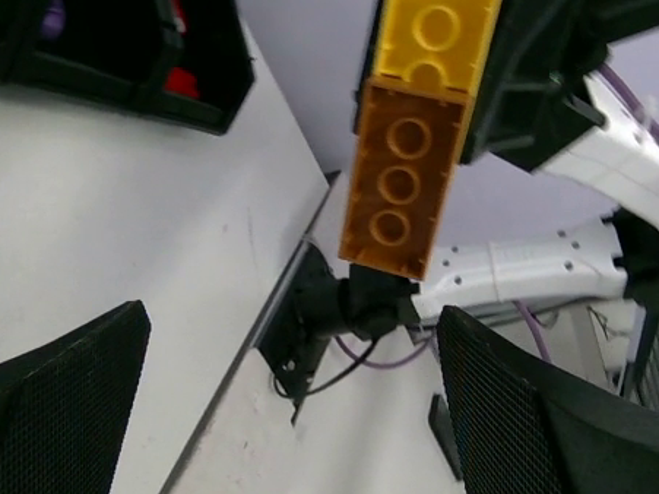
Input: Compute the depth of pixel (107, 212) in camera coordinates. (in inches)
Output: ~17.7 inches
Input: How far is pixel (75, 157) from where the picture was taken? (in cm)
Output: ~43.5 centimetres
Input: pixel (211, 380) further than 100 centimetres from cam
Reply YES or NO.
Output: NO
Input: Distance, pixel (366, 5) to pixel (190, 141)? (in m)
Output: ~0.312 metres
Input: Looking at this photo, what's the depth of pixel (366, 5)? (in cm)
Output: ~72.4 centimetres
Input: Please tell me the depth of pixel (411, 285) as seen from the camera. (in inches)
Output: ~22.3 inches
